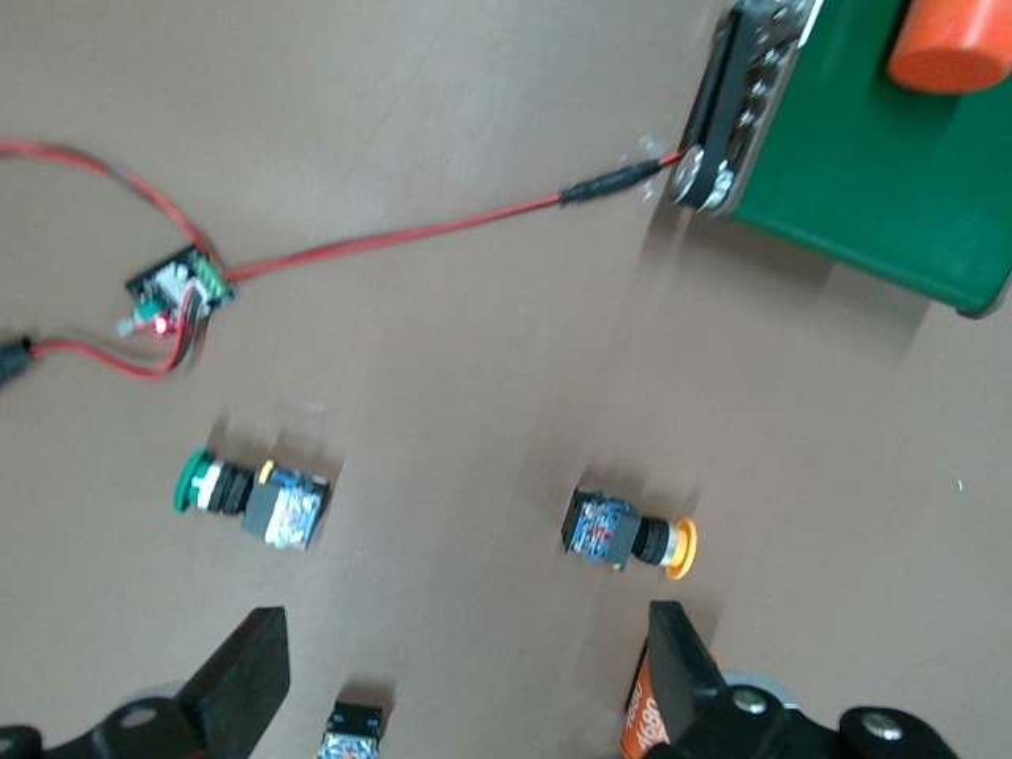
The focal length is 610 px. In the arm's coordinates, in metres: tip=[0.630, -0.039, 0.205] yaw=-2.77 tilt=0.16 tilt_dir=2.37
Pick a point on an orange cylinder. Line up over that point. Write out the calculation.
Orange cylinder: pixel (954, 46)
Going straight down, the gripper lands at: (470, 409)
Gap right in the image ≈ 0.211 m
Gap up in the image ≈ 0.175 m
Image right, in the arm's axes = (cos(yaw), sin(yaw)) = (cos(-2.77), sin(-2.77)) = (-0.932, -0.363)
Image up, in the arm's axes = (-sin(yaw), cos(yaw)) = (0.363, -0.932)
Move = gap right · image right + gap up · image up = 0.211 · (-0.932, -0.363) + 0.175 · (0.363, -0.932) = (-0.133, -0.240) m
New position = tip + move = (0.630, -0.039) + (-0.133, -0.240) = (0.497, -0.279) m
Length of the move = √((-0.133)² + (-0.240)²) = 0.274 m
Already lined up (within 0.02 m)? 0.274 ≥ 0.02, so no
